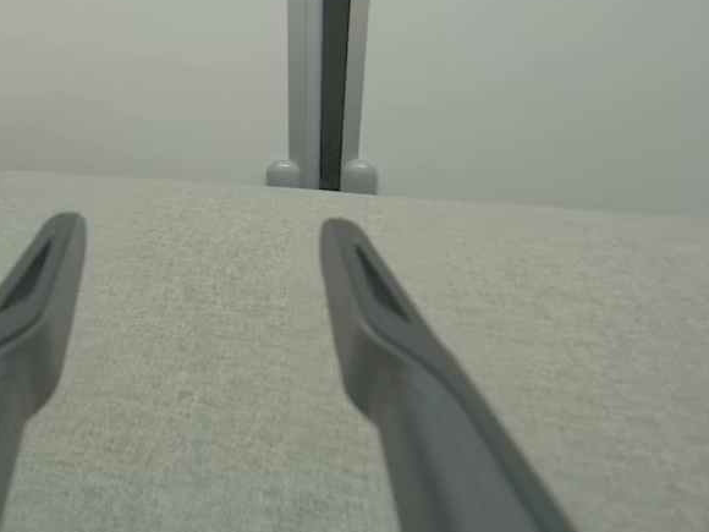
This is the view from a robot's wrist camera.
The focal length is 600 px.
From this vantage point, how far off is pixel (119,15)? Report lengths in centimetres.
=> 62.8 centimetres
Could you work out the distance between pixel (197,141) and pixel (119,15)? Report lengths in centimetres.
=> 16.6 centimetres
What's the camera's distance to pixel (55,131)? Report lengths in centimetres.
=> 70.4 centimetres
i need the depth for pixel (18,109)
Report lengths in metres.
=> 0.692 metres
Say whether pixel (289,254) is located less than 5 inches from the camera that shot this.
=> No
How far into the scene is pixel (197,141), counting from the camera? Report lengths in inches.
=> 27.5 inches
